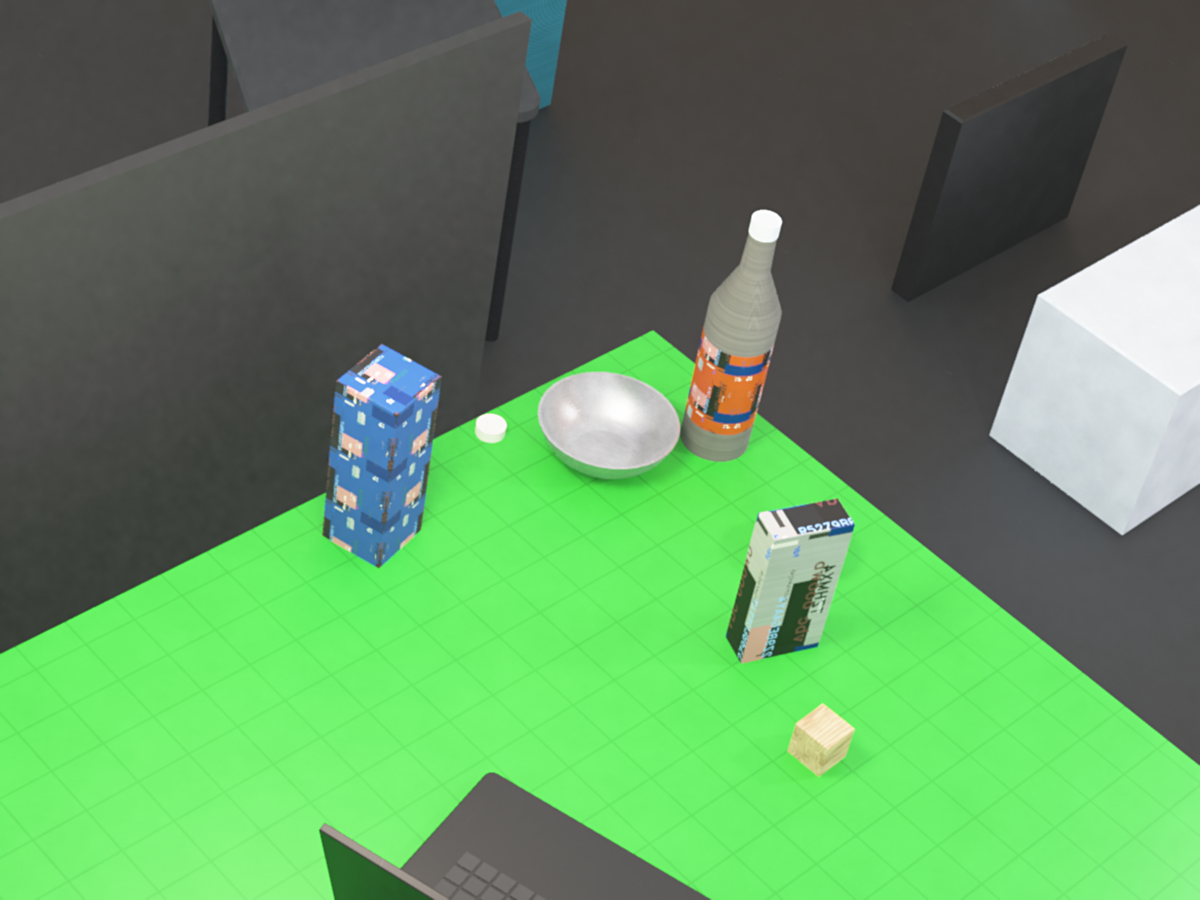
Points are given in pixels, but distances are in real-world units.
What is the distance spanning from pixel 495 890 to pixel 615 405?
2.176ft

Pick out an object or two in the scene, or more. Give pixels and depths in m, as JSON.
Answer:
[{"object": "bowl", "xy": [608, 424], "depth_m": 2.559}, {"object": "box", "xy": [380, 455], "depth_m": 2.262}]

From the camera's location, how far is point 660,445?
2.522 meters

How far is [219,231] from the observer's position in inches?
98.38

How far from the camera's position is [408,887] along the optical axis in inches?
72.08

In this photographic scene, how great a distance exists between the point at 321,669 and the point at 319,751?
101mm

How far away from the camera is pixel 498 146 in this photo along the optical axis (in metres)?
2.756

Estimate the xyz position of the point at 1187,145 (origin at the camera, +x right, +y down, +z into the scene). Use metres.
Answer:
(1.130, -0.585, 4.531)

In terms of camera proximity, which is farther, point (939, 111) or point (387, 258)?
point (939, 111)

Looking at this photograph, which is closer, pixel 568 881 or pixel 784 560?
pixel 568 881

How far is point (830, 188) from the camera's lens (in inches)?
167.49

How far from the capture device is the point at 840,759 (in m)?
2.260

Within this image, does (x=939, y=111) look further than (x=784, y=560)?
Yes

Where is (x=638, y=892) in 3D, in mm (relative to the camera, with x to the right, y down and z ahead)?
(34, 394, 2097)

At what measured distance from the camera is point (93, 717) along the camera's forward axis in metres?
2.168

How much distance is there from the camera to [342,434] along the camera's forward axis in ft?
7.469

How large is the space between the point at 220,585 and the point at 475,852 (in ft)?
1.323

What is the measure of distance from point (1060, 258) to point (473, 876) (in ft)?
7.943
